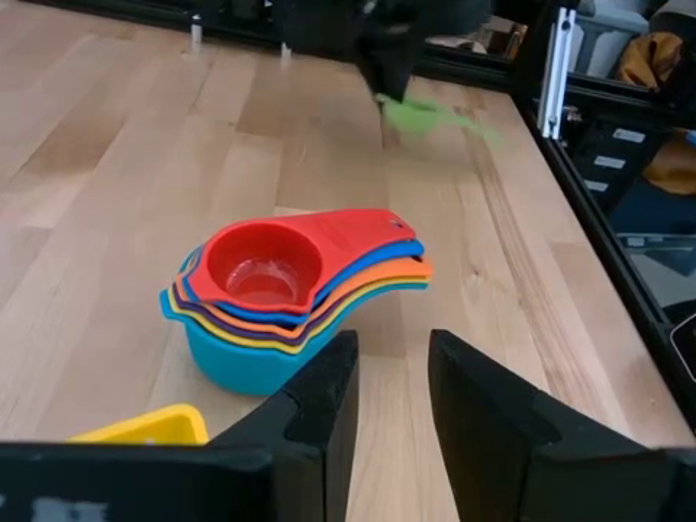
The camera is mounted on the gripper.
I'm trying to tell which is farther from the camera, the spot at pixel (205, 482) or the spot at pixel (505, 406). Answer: spot at pixel (505, 406)
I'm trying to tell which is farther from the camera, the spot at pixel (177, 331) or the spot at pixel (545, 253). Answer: spot at pixel (545, 253)
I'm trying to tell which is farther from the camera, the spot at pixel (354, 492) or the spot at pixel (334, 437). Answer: spot at pixel (354, 492)
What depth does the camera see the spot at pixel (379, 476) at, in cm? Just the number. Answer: 23.5
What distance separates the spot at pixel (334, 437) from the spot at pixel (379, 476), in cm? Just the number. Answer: 19.2
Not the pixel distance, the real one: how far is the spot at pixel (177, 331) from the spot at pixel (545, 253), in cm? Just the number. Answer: 29.8
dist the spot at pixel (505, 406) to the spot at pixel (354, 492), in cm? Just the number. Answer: 18.5
